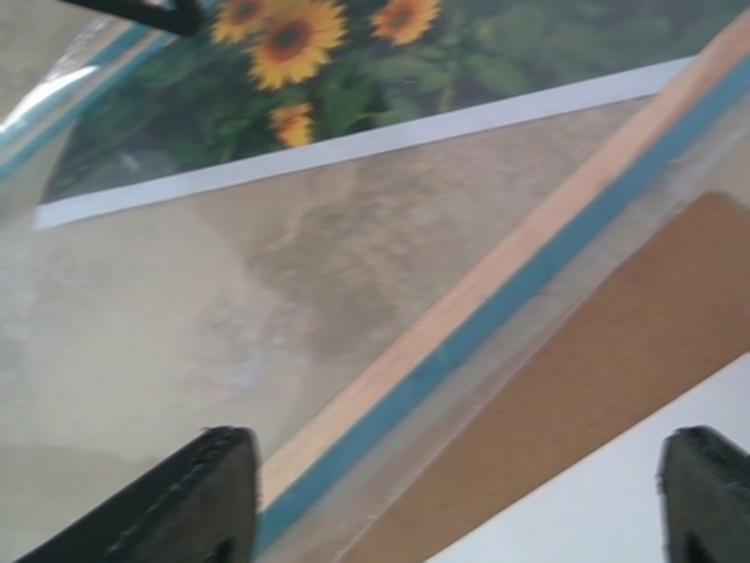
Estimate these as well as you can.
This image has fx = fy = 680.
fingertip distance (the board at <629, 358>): 14.2 cm.
